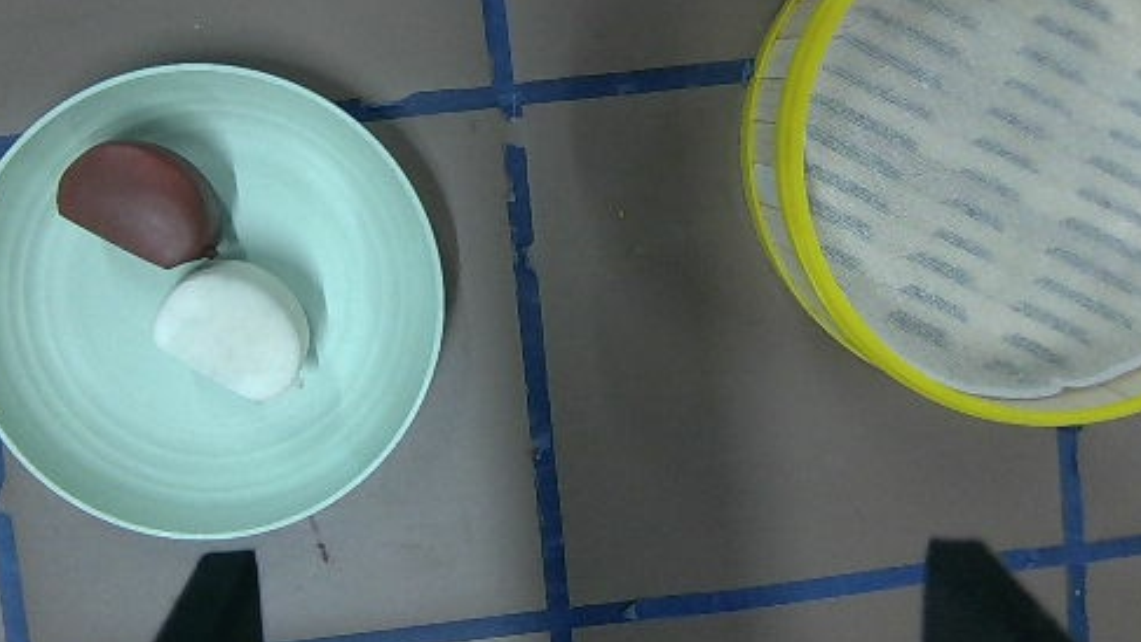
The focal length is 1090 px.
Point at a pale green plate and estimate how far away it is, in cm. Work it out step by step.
Position in the image: (123, 429)
Endpoints: (200, 66), (200, 537)
Size in the image = 537 - 66 = 471 px
Actual size: about 20.0 cm
Depth = focal length * actual size / size in the image = 1090 * 20.0 / 471 = 46.3 cm
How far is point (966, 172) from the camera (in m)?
0.463
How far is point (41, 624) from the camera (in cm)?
48.9
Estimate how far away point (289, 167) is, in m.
0.473
